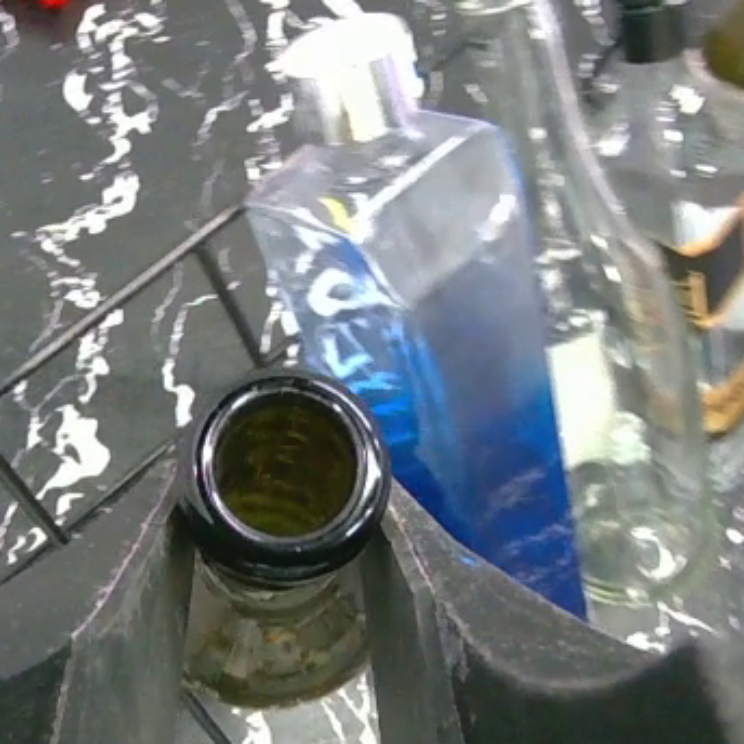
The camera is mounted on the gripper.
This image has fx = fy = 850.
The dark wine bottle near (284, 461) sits 14 centimetres from the camera.
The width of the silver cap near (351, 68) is 3 centimetres.
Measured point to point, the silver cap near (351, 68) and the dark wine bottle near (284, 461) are 11 centimetres apart.
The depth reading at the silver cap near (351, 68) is 21 centimetres.
